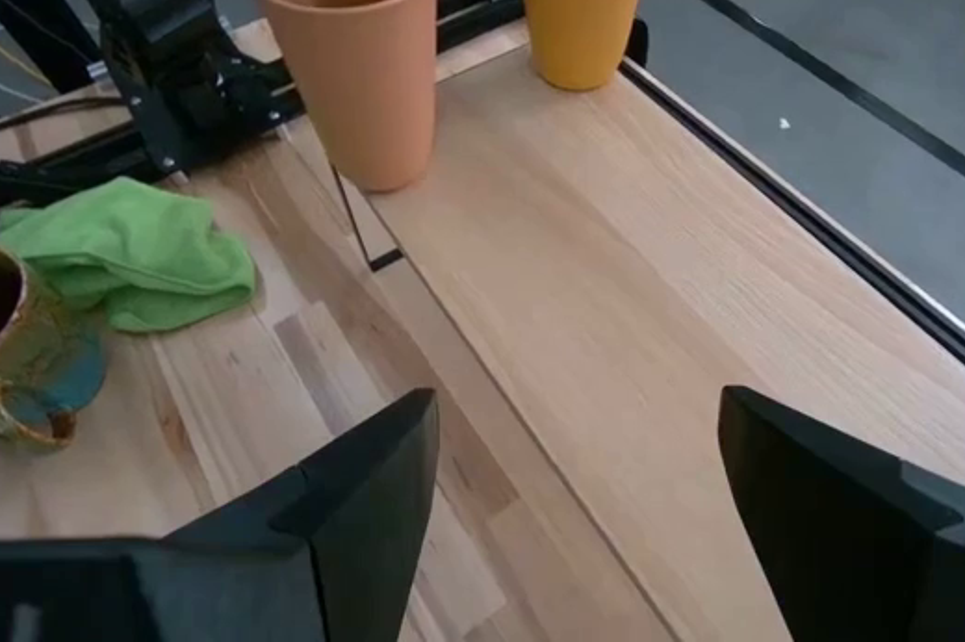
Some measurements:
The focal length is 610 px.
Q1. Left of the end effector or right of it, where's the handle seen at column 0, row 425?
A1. left

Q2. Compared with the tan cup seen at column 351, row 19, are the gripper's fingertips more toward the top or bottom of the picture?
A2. bottom

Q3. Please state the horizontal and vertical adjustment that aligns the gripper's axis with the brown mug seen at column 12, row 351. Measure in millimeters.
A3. left by 338 millimeters and down by 102 millimeters

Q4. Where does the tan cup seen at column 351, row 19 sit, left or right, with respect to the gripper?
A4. left

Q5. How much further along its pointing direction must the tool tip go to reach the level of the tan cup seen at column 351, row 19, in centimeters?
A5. roughly 19.6 centimeters

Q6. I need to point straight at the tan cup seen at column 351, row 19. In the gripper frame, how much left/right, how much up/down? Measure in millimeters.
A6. left by 90 millimeters and up by 82 millimeters

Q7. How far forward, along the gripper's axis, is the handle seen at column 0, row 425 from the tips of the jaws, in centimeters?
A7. roughly 22.1 centimeters

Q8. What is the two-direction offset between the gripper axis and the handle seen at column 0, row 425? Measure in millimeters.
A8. left by 335 millimeters and down by 140 millimeters

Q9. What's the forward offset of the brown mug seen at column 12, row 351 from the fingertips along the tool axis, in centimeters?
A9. roughly 24.7 centimeters

